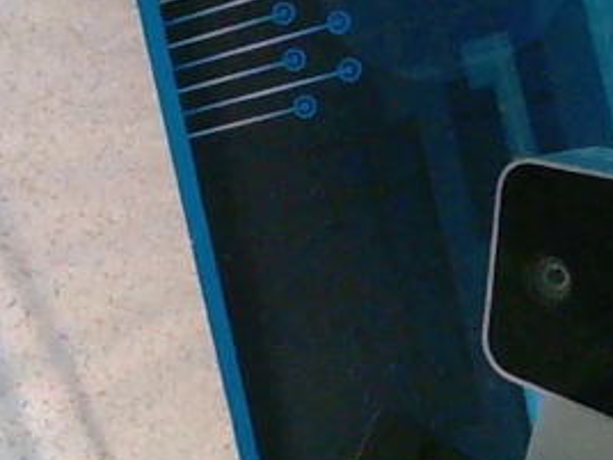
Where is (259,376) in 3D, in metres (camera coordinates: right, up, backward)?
(-0.039, -0.115, -0.709)

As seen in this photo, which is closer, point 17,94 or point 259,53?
point 17,94

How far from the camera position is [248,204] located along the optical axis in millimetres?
702

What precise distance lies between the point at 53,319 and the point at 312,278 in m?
0.290

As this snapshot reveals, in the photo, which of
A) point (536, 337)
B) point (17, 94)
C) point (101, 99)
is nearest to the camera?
point (536, 337)

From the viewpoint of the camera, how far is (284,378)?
0.705 metres

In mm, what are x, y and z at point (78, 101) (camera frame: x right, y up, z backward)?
(-135, 76, -513)

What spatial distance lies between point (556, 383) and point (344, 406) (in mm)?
543

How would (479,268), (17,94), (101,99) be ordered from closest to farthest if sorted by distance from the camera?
1. (17,94)
2. (101,99)
3. (479,268)

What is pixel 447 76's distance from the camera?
66.4 centimetres

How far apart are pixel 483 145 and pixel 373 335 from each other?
16.2 cm

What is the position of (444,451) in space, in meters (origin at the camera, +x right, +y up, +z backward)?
(0.026, -0.043, -0.179)

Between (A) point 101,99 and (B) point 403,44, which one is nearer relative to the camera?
(A) point 101,99

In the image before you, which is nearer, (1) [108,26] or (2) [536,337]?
(2) [536,337]

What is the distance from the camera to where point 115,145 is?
551 mm

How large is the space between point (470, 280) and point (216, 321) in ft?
0.635

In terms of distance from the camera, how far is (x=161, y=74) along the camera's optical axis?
689mm

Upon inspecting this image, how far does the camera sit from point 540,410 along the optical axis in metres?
0.186

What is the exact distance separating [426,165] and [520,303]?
0.509 m

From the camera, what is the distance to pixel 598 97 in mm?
644

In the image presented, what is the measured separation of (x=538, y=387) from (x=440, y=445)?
2.4cm

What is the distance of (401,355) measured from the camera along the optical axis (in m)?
0.685

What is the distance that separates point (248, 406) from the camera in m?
0.713
